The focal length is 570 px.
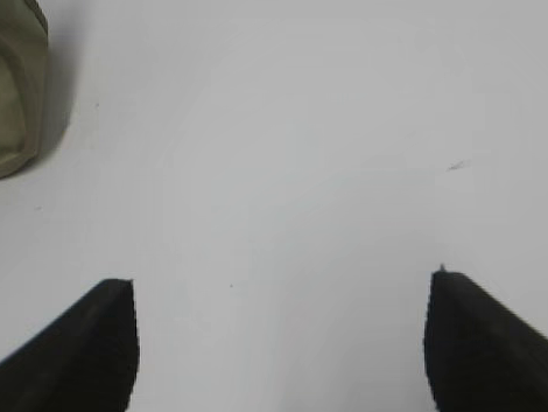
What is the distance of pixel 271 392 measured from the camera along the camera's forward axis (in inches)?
12.41

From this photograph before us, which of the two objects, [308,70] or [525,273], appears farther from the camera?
[308,70]

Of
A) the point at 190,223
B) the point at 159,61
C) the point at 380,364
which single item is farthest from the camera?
the point at 159,61

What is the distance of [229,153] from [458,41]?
200 millimetres

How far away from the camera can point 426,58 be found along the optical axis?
43.7 centimetres

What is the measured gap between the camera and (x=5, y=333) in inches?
14.04

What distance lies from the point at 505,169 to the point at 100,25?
356 mm

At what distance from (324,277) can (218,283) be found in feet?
0.216

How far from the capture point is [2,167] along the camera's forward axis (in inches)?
16.30

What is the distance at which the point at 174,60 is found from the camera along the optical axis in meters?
0.471

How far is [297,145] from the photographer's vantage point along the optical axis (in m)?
0.408

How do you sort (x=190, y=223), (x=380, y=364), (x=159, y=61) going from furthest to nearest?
(x=159, y=61) → (x=190, y=223) → (x=380, y=364)

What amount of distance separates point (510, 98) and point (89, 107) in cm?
31.7

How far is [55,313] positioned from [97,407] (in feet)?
0.924

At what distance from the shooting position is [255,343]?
1.089 feet

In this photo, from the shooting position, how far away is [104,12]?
0.514 m

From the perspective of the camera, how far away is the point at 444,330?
0.109m

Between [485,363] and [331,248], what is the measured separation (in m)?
0.267

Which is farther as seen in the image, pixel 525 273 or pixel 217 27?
pixel 217 27

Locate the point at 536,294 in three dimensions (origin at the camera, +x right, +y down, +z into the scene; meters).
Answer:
(0.150, 0.051, 0.326)

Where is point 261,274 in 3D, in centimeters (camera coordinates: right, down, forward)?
(-0.8, 4.3, 35.5)

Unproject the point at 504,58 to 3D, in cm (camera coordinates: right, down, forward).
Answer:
(17.3, -11.0, 42.7)
